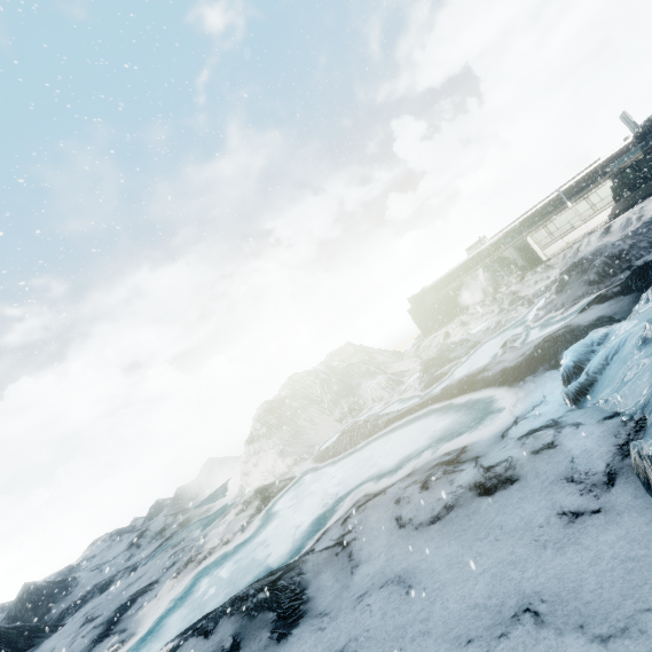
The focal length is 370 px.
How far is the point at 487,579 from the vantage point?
5.68 m

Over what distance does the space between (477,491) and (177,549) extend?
80.1 ft

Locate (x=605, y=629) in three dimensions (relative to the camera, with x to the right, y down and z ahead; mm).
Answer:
(2986, 3245, 3961)

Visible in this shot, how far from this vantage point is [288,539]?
570 inches

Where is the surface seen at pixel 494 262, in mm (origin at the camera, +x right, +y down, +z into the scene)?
(19239, -7143, 41697)

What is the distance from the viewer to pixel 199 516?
110 feet

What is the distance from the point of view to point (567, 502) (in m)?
5.94

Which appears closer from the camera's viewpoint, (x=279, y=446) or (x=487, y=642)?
(x=487, y=642)

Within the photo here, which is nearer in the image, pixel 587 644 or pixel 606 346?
pixel 587 644

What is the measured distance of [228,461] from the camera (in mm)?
57470

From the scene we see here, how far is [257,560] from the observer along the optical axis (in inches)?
571

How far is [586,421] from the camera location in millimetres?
7483

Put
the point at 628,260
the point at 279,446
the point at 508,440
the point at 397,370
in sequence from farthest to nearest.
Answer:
the point at 397,370
the point at 279,446
the point at 628,260
the point at 508,440

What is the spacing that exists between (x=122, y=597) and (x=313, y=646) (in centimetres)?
2204

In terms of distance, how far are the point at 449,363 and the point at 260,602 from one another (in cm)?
1847

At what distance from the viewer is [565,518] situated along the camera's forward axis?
572 centimetres

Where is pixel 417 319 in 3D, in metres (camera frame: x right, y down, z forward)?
(10.38, -0.73, 41.41)

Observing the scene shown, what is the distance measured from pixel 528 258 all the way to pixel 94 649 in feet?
129

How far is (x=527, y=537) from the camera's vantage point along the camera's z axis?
5.88 meters

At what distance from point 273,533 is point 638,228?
22.2m

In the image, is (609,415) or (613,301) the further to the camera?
(613,301)

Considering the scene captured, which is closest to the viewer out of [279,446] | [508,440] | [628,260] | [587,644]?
[587,644]

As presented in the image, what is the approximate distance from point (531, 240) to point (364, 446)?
26.1 metres
